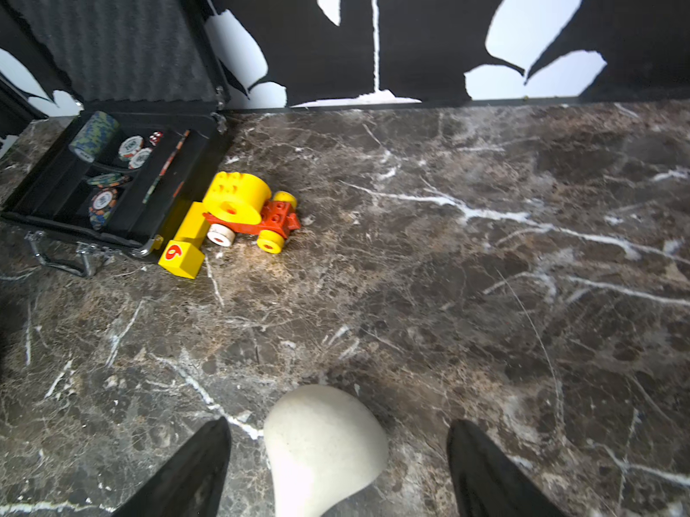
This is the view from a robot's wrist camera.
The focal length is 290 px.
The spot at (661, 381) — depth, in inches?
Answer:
Looks like 8.3 in.
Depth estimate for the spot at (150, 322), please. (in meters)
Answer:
Roughly 0.308 m.
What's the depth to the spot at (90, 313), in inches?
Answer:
That's 12.9 in.
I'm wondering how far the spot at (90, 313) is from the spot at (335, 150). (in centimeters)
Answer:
Somewhere around 34.7 cm.
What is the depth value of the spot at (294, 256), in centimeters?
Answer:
The camera is 31.2 cm from the spot at (294, 256).
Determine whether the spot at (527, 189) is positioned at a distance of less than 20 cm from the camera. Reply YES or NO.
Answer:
NO
